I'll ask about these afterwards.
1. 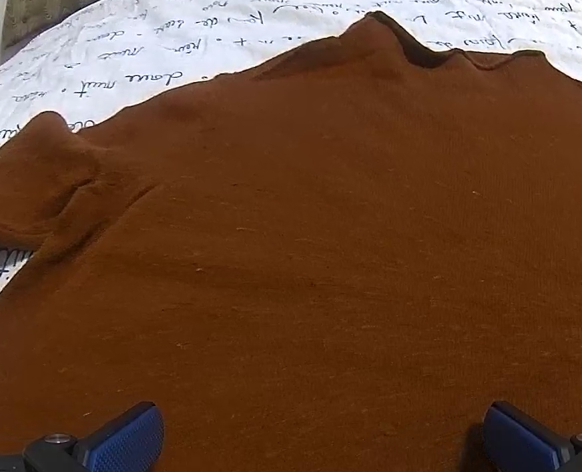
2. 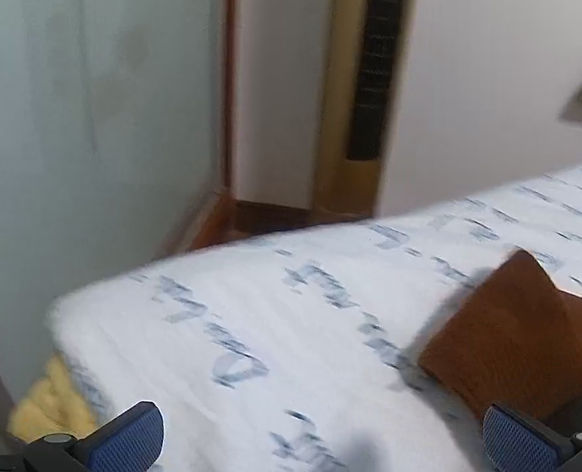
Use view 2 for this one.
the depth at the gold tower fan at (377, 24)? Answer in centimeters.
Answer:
About 70.2 cm from the camera.
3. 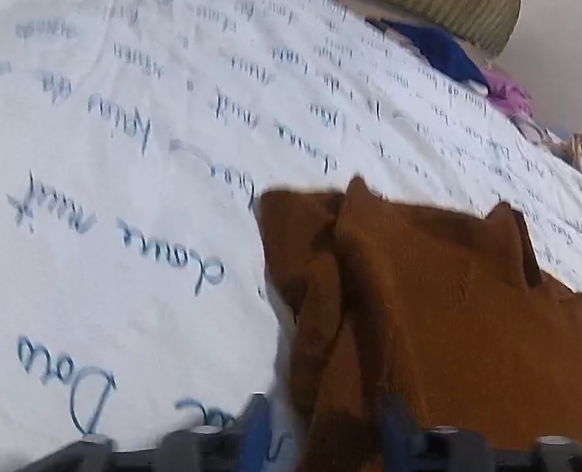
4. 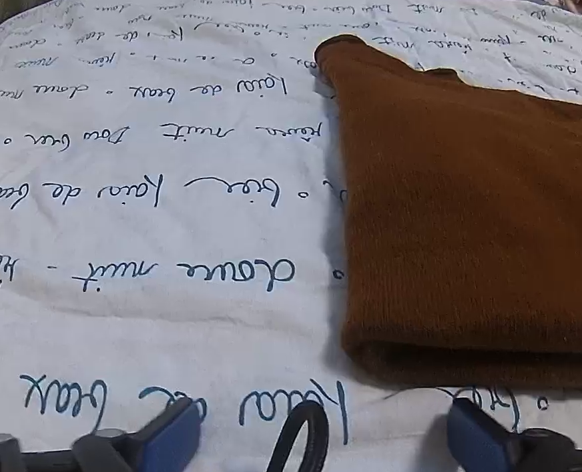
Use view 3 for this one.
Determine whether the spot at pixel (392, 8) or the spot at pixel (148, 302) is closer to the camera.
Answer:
The spot at pixel (148, 302) sits closer.
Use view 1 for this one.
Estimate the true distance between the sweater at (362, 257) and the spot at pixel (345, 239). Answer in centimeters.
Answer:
Somewhere around 1.3 cm.
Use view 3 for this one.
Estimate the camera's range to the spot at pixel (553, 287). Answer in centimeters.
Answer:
Somewhere near 39.3 cm.
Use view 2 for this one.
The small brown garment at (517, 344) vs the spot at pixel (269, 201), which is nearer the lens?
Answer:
The small brown garment at (517, 344), I think.
